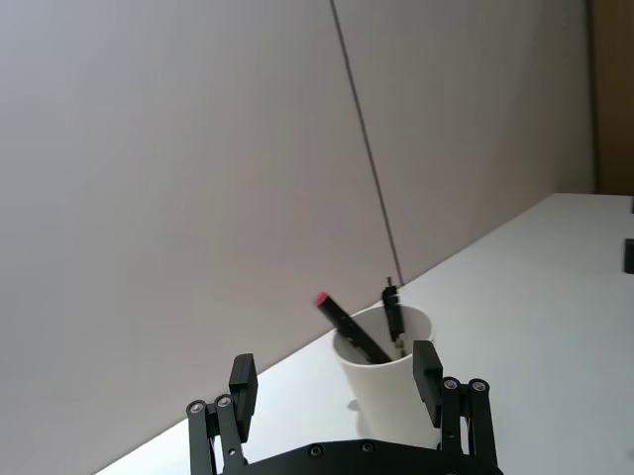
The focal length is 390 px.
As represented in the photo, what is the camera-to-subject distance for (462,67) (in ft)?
2.06

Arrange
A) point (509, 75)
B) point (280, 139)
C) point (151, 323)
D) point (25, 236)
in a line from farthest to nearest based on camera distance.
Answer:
point (509, 75) > point (280, 139) > point (151, 323) > point (25, 236)

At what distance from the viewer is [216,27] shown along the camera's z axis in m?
0.43

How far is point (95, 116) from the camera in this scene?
38.5 centimetres

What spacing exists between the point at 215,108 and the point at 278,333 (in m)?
0.30

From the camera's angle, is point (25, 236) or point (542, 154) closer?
point (25, 236)

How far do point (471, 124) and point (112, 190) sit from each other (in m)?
0.56

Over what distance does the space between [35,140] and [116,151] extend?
0.224ft

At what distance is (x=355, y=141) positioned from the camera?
0.55 meters

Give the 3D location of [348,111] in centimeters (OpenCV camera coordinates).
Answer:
(4.0, -16.6, 53.6)

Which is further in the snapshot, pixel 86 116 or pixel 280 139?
pixel 280 139

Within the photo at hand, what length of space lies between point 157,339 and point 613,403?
455mm

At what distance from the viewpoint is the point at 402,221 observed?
0.61 metres

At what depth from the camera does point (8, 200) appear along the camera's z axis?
35.6cm

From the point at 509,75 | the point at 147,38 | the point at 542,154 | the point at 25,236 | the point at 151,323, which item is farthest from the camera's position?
the point at 542,154

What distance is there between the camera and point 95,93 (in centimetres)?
38.2

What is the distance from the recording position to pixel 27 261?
0.37 m

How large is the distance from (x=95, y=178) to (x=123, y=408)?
255mm

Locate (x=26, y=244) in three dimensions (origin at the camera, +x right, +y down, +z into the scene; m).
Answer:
(-0.279, 0.013, 0.367)

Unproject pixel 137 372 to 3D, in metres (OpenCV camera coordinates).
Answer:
(-0.205, 0.159, 0.436)

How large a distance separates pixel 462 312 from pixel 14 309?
506 millimetres

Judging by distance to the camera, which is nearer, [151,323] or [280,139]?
[151,323]

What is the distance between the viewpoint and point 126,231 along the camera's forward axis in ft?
1.35
